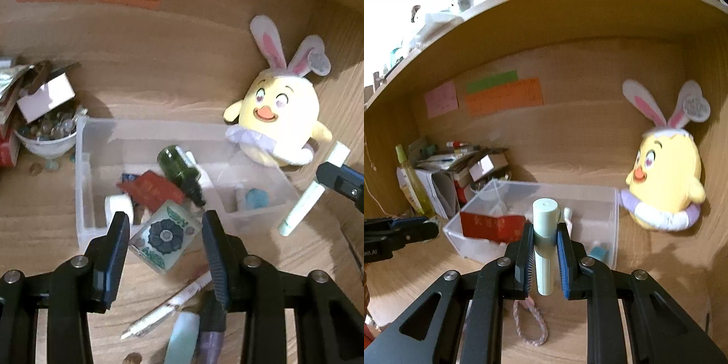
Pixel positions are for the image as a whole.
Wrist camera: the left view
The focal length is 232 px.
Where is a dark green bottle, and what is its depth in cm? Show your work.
Location: (180, 170)
Edge pixels: (161, 150), (202, 196)
Span in pixels = √((202 - 161)² + (196 - 150)²) = 62 px
Real span ≈ 8.3 cm
Depth = focal length · real span / span in pixels = 232 · 8.3 / 62 = 31.1 cm
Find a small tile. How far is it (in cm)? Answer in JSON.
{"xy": [166, 241], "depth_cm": 12.6}
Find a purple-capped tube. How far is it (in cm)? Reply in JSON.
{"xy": [210, 342], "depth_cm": 15.9}
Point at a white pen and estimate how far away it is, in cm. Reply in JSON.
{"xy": [167, 306], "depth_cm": 18.9}
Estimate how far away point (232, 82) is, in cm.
42.9
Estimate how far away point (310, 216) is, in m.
0.345
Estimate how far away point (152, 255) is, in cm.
12.3
